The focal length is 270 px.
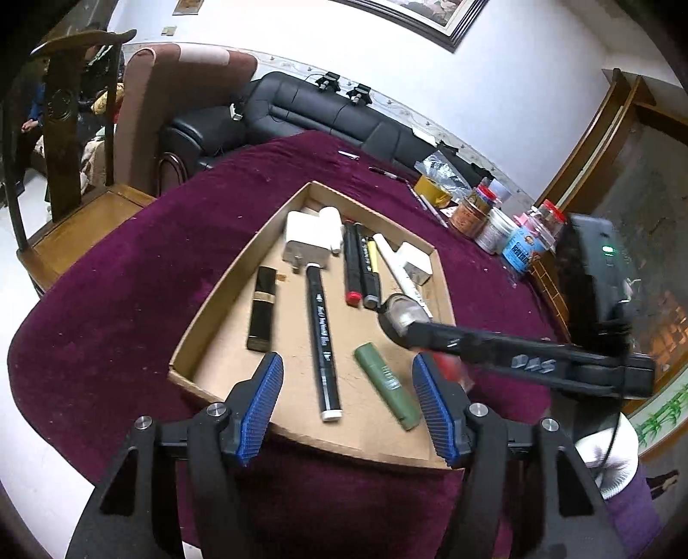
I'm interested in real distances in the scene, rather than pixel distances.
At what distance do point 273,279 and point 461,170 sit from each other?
1.69 metres

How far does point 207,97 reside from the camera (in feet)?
3.29

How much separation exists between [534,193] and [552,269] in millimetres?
865

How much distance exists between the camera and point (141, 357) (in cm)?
13.0

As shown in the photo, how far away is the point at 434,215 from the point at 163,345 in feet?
2.02

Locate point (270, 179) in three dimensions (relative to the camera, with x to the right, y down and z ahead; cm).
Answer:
(-11.0, -16.4, 35.2)

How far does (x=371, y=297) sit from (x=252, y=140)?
4.818 ft

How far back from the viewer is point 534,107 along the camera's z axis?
1.17 meters

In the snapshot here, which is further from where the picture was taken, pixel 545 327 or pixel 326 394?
pixel 545 327

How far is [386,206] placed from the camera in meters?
0.49

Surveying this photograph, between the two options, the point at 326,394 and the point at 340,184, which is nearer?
the point at 326,394

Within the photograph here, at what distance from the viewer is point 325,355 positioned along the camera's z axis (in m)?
0.19

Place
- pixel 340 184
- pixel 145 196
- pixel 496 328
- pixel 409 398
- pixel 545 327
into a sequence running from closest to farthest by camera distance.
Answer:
pixel 409 398 < pixel 496 328 < pixel 340 184 < pixel 545 327 < pixel 145 196

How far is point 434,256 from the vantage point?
1.160 feet

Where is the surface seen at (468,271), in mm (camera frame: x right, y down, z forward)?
(238, -38, 471)

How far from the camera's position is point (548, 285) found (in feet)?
3.71

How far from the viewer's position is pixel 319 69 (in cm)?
126.0

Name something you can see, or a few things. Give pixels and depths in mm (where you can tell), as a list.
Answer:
- shallow cardboard tray (224,293): 171 mm
- green tube (387,387): 194 mm
- long black marker (323,344): 193 mm
- black lipstick tube (261,314): 185 mm
- black sofa (301,112): 1270 mm
- wooden chair (78,181)
